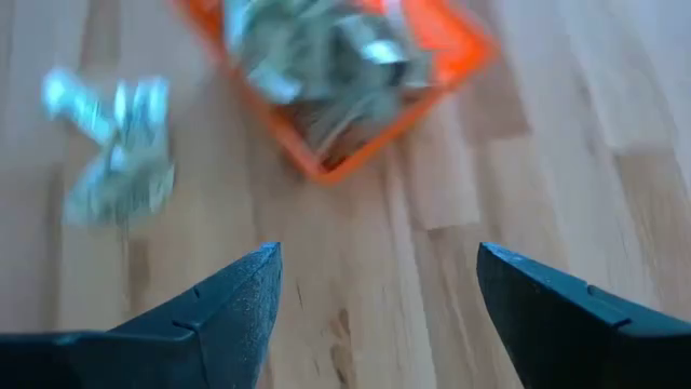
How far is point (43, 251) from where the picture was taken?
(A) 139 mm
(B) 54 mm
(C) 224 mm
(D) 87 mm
C
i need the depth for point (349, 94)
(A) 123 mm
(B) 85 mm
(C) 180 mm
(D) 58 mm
C
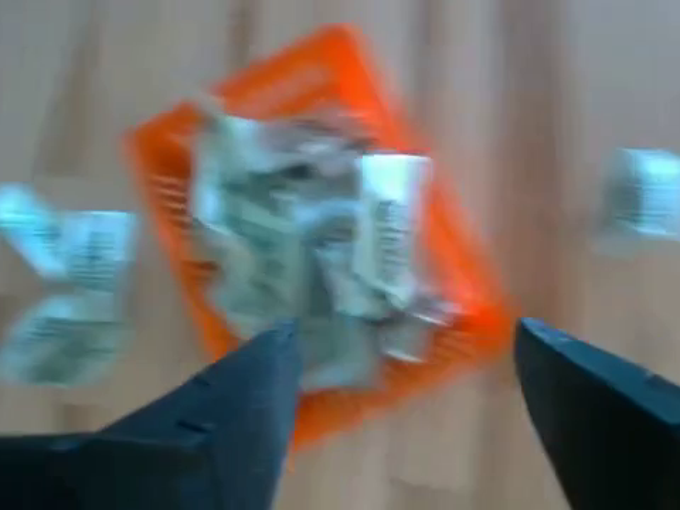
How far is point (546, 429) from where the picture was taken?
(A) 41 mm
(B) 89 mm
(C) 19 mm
B
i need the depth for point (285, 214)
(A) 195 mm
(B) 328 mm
A
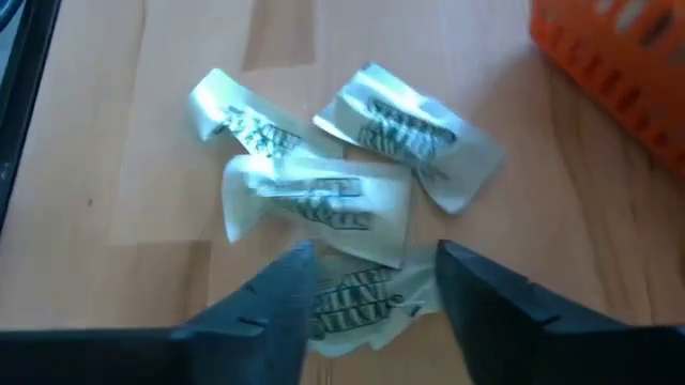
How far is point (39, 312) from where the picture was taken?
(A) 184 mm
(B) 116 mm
B
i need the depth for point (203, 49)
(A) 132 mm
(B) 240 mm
A
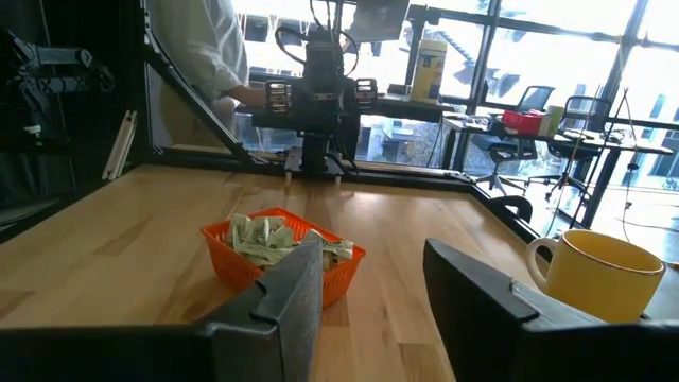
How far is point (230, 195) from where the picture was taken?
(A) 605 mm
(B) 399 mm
A
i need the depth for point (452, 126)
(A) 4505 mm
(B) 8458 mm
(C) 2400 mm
C
